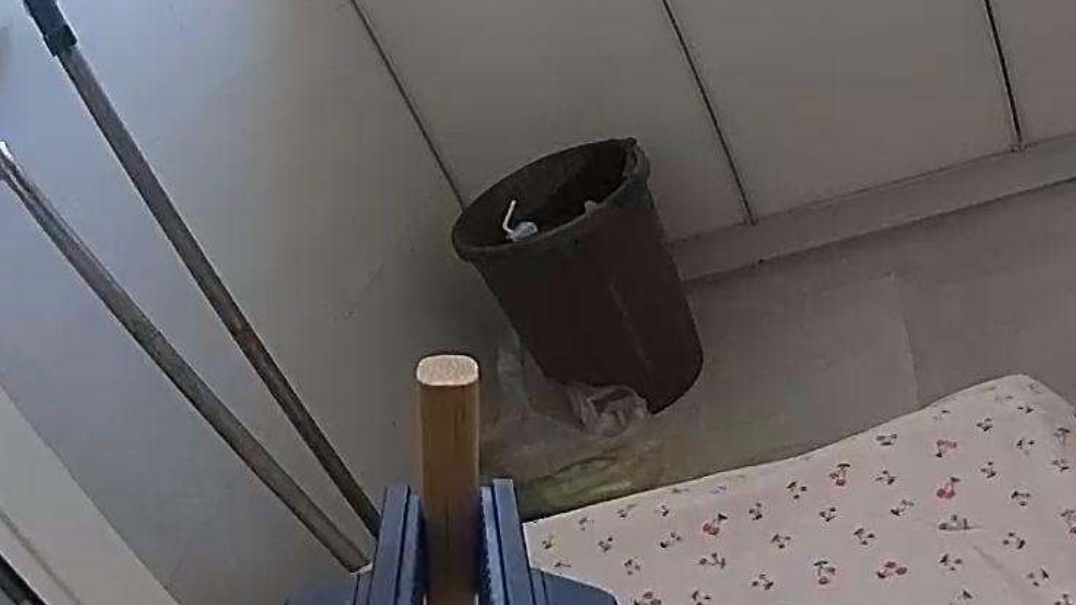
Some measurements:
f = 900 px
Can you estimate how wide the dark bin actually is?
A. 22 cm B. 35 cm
A. 22 cm

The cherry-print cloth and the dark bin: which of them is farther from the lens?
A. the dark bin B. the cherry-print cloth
A. the dark bin

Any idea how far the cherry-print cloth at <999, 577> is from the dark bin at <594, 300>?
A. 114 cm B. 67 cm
B. 67 cm

